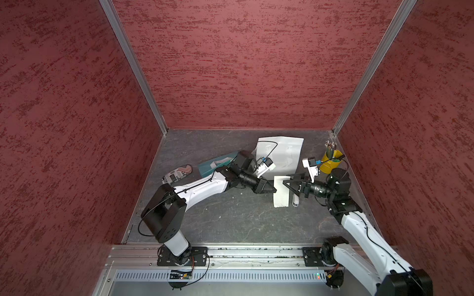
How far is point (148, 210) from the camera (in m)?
0.474
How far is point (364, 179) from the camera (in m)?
0.988
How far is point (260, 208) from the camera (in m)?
0.891
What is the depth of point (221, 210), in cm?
88.5
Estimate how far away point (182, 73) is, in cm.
95.1
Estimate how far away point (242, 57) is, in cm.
87.9
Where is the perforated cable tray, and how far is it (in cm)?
(119, 276), 71.5 cm
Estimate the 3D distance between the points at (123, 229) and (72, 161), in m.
0.434
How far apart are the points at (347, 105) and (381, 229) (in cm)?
69.1
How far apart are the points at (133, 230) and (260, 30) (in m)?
1.075
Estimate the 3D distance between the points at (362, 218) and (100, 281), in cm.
99.7
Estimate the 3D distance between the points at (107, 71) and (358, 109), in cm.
127.3
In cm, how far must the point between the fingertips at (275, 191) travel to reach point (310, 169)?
17.2
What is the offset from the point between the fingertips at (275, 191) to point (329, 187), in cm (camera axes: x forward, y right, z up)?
-11.0, 17.5, 4.2
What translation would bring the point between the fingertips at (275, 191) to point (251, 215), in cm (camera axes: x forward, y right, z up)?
12.1, -9.5, -14.8
